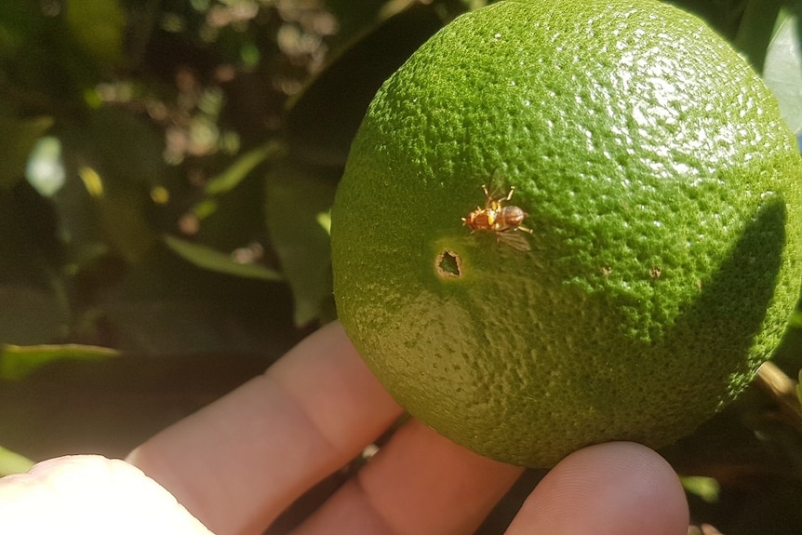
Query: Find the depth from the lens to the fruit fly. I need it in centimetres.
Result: 11.6cm
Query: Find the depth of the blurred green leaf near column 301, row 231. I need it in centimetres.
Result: 16.3cm
